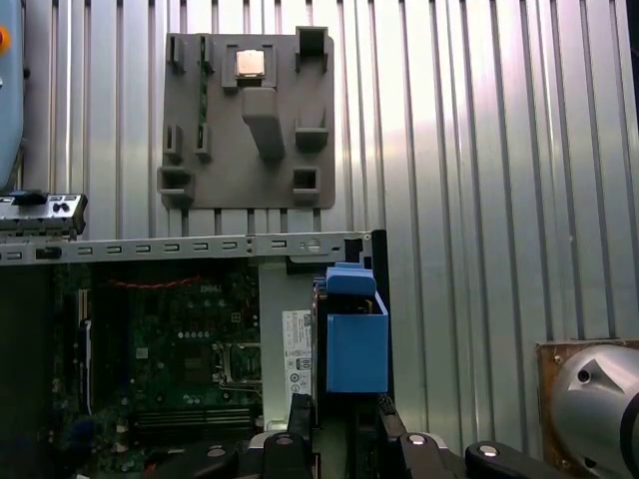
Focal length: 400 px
Operator: From point (538, 104), how far is the blue carrier near (356, 344)? A rough figure will do.
Robot: 50 cm
Operator: From point (359, 451), how far is point (498, 319)? A rough figure will do.
Robot: 40 cm
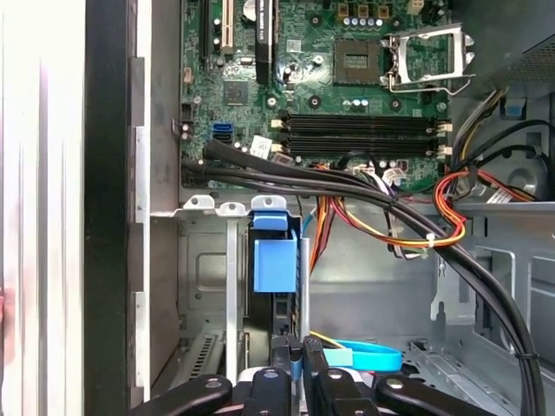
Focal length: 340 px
Operator: From the disk near (276, 271), how far is point (343, 258)? A rough figure will do.
Robot: 18 cm
Operator: From point (435, 397), how far is point (342, 48)? A rough figure will do.
Robot: 29 cm
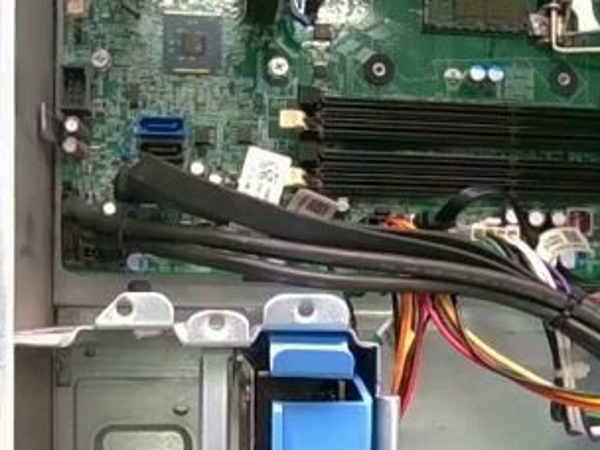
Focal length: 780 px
Operator: From point (30, 178), how far is the disk near (310, 443)? A rough figure will do.
Robot: 15 cm
Operator: From point (350, 115), how far is point (593, 310)? A rough figure will do.
Robot: 12 cm
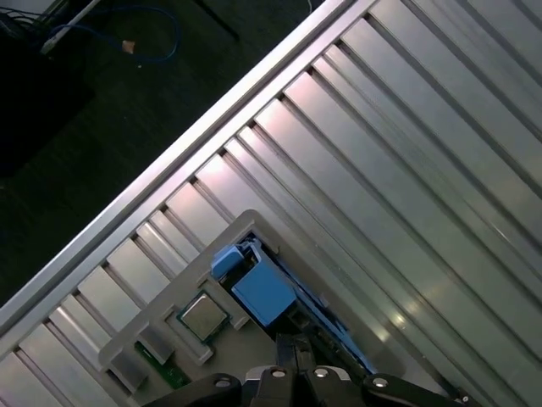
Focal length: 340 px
Operator: From point (205, 318), how far is the blue carrier near (262, 289)? A rough figure will do.
Robot: 16 cm
Operator: From point (500, 337), how far is point (450, 34)? A rough figure will do.
Robot: 30 cm
